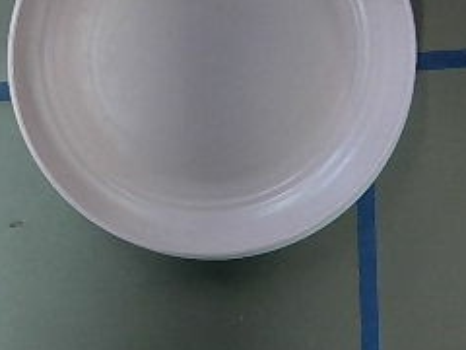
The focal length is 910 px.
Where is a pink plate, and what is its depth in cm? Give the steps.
Location: (212, 47)
Endpoints: (8, 56), (414, 56)
Span in the image = 414 - 8 = 406 px
Actual span ≈ 20.0 cm
Depth = focal length · actual span / span in the image = 910 · 20.0 / 406 = 44.8 cm
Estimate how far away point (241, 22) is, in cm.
46.4
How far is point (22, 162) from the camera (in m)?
0.487
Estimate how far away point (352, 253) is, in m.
0.501
